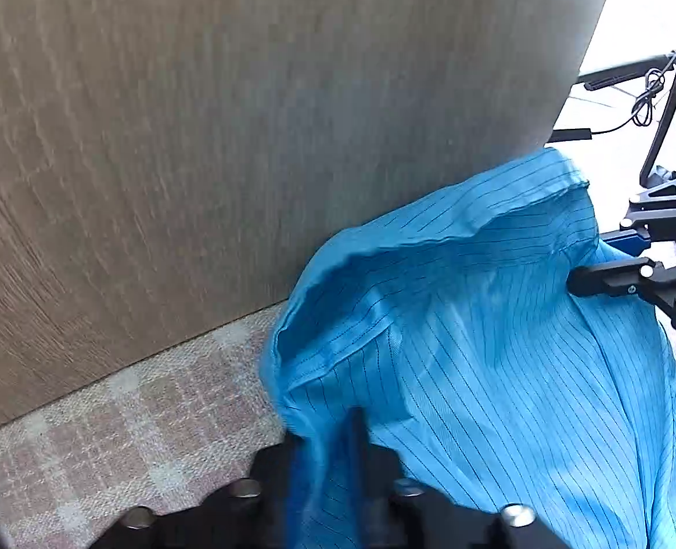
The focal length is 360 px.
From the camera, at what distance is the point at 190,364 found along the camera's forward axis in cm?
12.5

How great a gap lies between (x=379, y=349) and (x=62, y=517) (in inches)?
5.59

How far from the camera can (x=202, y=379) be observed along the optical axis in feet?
0.404

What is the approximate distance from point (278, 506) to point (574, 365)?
0.164 m

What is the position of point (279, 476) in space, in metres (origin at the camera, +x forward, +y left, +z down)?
(0.077, 0.014, 0.049)

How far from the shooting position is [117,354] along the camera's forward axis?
0.114 meters

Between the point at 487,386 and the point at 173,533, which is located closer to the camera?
the point at 173,533

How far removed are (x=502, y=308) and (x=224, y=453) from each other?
0.132 m

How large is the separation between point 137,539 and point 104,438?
7.3 cm

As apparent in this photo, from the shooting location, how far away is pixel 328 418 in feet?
0.358

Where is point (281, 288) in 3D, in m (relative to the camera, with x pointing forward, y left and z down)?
(0.142, 0.023, 0.005)

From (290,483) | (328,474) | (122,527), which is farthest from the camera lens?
(328,474)

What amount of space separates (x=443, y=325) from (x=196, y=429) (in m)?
0.104

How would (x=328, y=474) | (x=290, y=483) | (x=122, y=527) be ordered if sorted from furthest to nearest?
(x=328, y=474) > (x=290, y=483) > (x=122, y=527)

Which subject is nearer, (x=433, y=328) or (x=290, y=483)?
(x=290, y=483)

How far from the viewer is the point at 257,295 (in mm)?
138

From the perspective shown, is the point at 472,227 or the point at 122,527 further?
the point at 472,227

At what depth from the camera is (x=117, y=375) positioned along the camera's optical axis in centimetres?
11.5

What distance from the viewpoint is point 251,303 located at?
0.139 metres

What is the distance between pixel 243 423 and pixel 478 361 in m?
0.100

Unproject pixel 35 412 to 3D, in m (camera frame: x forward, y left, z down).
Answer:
(0.098, 0.124, 0.051)

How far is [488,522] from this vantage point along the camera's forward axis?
0.060 m

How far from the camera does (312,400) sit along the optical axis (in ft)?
0.353
